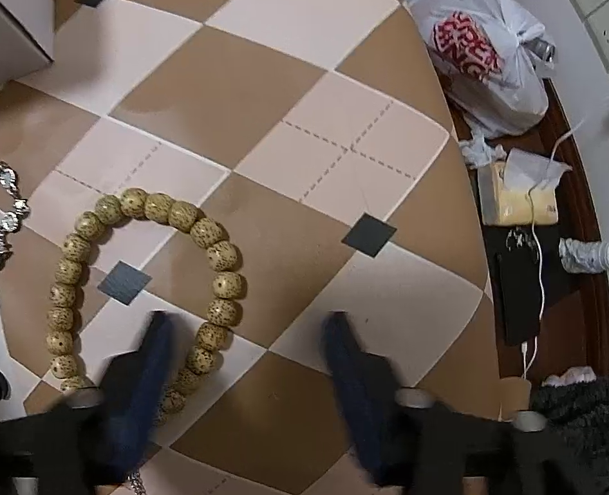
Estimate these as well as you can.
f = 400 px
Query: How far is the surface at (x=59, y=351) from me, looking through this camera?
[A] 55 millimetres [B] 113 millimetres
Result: [B]
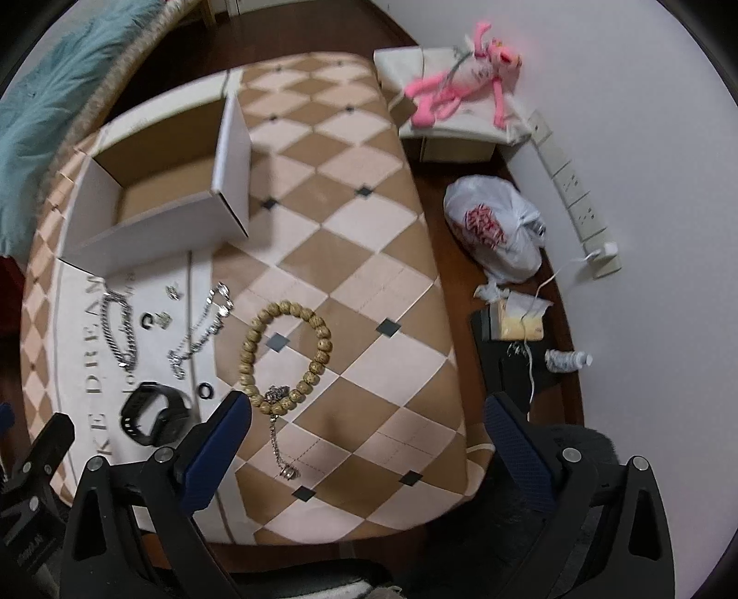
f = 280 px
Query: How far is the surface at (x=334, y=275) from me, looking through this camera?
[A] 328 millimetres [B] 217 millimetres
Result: [B]
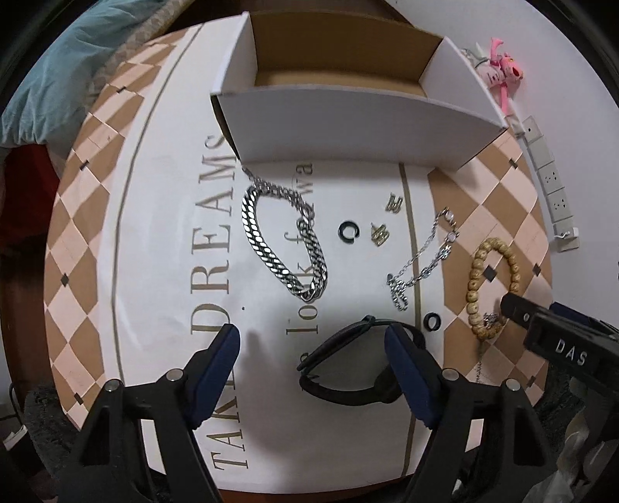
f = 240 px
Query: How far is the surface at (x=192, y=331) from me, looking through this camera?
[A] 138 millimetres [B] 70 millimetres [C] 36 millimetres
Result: [A]
